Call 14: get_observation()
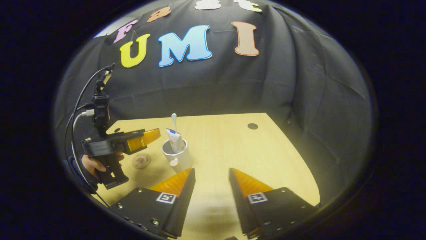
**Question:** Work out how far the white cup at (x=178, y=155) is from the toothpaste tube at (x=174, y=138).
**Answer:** 2.2 inches.

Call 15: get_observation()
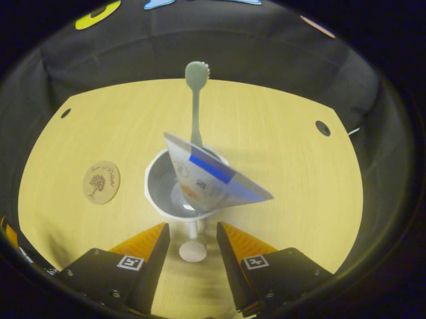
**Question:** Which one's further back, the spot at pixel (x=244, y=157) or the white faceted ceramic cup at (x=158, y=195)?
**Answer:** The spot at pixel (x=244, y=157).

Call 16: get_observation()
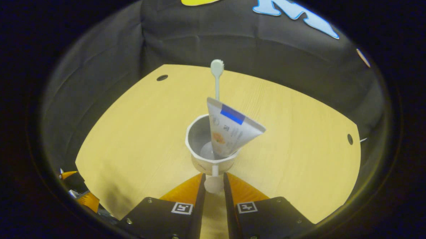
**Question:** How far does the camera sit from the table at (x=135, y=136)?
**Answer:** 10.6 inches.

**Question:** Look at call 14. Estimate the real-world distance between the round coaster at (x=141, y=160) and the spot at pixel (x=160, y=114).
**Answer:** 16.9 inches.

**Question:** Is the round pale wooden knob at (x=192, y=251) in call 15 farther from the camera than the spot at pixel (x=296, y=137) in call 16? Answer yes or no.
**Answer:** No.

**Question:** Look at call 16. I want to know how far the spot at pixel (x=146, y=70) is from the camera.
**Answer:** 30.9 inches.

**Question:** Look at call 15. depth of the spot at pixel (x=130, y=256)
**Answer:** 2.3 inches.

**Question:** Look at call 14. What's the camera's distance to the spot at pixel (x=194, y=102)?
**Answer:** 24.4 inches.

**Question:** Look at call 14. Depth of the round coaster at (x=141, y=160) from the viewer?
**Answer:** 12.4 inches.

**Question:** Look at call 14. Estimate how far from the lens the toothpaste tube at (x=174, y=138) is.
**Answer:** 9.0 inches.

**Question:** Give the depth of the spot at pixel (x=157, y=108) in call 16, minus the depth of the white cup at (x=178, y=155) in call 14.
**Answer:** 3.2 inches.

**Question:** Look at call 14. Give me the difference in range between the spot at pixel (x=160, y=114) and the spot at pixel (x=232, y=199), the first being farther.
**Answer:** 18.0 inches.

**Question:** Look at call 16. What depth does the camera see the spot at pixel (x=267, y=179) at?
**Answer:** 7.5 inches.

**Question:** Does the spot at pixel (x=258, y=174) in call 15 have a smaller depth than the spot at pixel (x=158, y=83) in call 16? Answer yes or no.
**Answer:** Yes.

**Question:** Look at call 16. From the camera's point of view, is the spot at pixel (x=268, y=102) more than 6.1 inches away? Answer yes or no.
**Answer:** Yes.

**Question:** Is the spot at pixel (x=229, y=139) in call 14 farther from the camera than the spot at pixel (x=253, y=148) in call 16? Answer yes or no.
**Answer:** Yes.

